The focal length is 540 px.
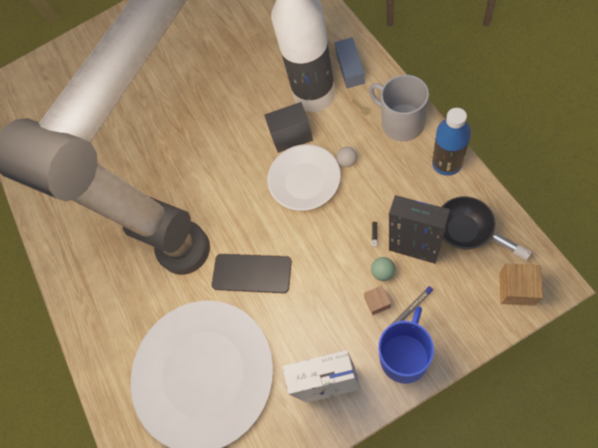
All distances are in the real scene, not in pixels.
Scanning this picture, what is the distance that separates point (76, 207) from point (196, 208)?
0.851ft

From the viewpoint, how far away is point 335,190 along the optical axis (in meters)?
1.00

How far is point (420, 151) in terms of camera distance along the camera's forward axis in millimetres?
1032

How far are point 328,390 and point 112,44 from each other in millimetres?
566

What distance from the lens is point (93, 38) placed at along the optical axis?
1280mm

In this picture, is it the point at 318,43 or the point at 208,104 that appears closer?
the point at 318,43

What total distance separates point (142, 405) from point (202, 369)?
0.378 ft

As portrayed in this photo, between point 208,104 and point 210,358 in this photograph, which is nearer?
point 210,358

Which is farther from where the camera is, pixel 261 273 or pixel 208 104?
pixel 208 104

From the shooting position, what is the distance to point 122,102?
119.2 cm

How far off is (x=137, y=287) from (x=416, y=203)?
549 mm

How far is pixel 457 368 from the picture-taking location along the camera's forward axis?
0.87 meters

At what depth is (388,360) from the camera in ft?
2.92

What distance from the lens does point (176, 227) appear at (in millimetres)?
885

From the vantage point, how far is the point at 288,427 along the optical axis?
88.0cm

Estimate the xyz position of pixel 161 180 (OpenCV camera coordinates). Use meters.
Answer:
(-0.281, -0.090, 1.099)

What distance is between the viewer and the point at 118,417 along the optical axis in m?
0.93

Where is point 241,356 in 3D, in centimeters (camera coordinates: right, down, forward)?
(-9.9, 23.1, 93.2)

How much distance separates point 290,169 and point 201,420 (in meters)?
0.49

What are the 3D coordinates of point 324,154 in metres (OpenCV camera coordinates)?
(0.050, -0.134, 1.041)

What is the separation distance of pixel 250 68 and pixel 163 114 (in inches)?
8.48
